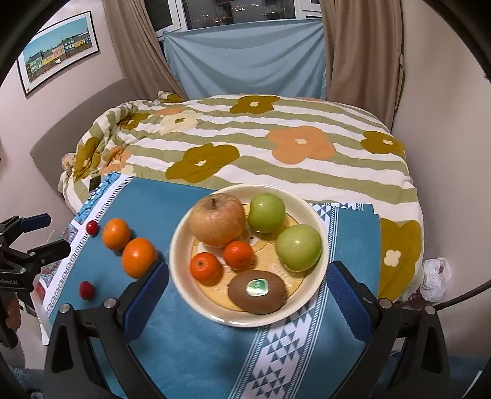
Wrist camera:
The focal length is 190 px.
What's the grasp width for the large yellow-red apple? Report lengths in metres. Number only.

0.072

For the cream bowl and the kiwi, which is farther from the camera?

cream bowl

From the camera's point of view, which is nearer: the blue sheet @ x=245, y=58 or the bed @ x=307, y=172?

bed

